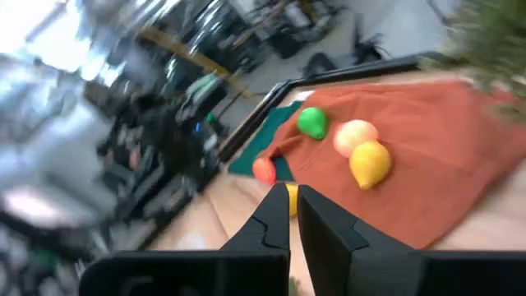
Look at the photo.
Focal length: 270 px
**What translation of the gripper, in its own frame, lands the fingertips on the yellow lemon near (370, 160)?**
10.7 centimetres to the right; 5.7 centimetres down; 17.2 centimetres forward.

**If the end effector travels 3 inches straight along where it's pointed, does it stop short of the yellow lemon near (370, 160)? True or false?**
True.

